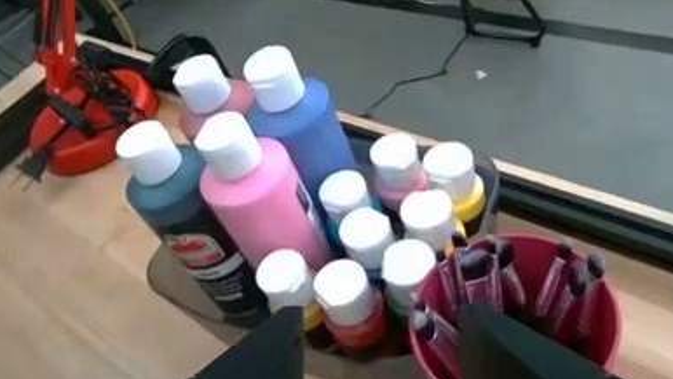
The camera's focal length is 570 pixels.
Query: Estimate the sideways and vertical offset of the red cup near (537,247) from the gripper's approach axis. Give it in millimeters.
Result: 72 mm right and 34 mm down
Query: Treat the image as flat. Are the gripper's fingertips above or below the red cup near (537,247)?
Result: below
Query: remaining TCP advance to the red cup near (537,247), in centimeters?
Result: 12.0 cm
